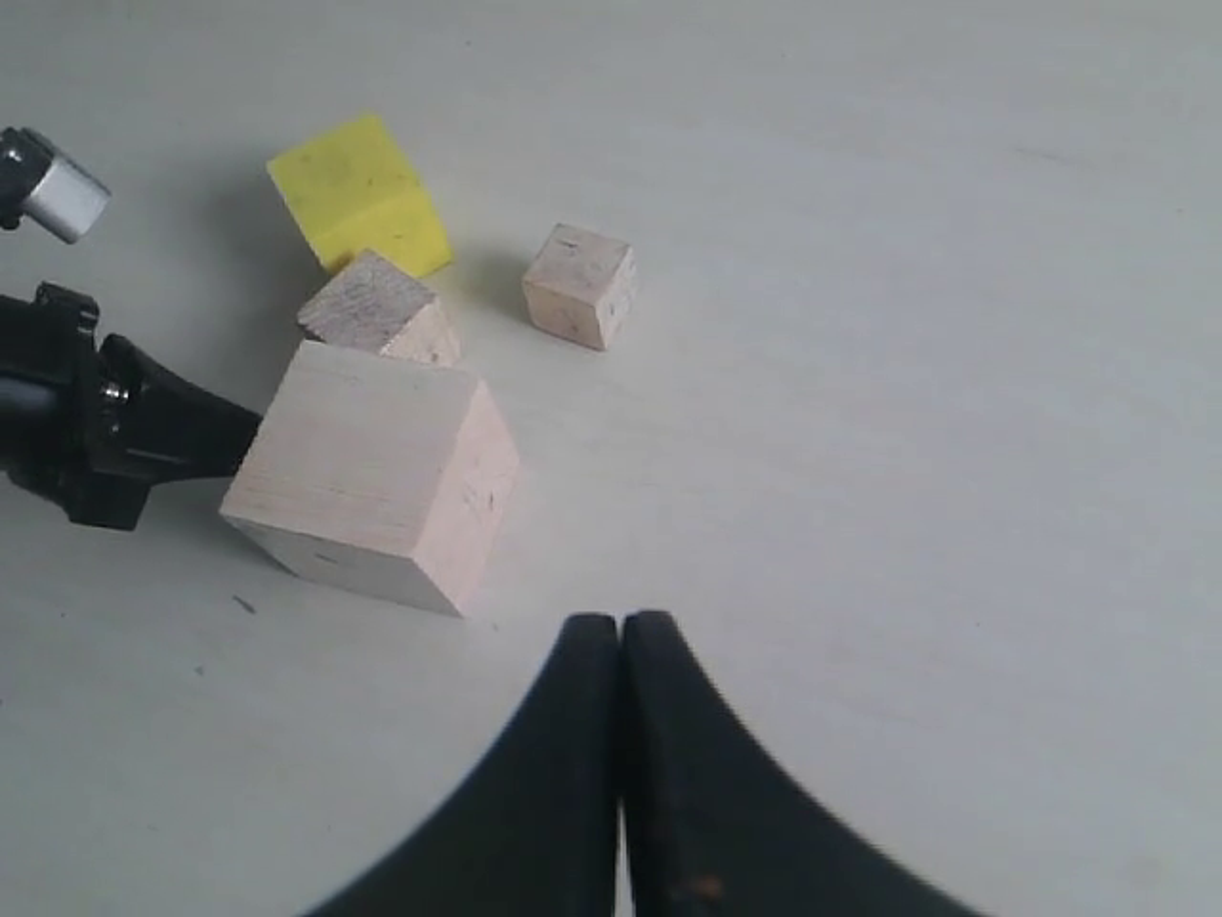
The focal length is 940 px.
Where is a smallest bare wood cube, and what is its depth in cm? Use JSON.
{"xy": [579, 285], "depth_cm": 43.6}
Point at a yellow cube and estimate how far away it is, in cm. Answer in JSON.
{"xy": [361, 191], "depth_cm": 45.3}
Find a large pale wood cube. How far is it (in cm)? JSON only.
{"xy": [377, 472], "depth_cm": 35.5}
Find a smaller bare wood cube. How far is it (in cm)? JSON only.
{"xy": [380, 316], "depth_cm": 41.9}
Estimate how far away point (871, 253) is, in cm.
47.5
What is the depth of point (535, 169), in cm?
53.0
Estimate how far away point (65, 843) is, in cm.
38.5
